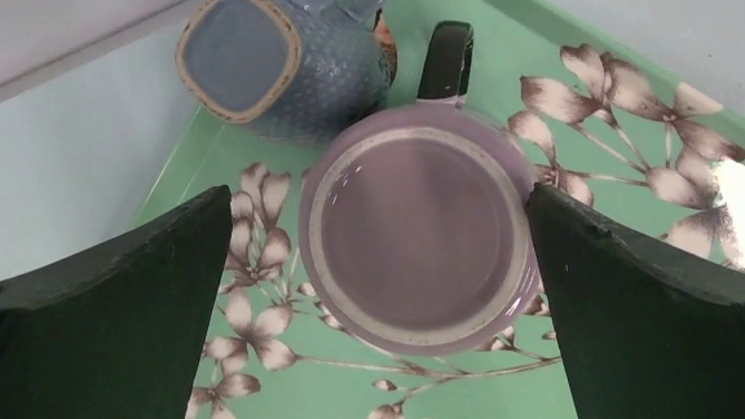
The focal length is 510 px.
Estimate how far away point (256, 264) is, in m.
0.266
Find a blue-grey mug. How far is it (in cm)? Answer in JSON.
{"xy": [291, 64], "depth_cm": 16.6}
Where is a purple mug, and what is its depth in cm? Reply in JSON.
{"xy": [414, 234], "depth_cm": 16.2}
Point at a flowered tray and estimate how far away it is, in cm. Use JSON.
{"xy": [644, 148], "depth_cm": 22.4}
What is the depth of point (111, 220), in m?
0.289
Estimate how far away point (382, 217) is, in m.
0.163
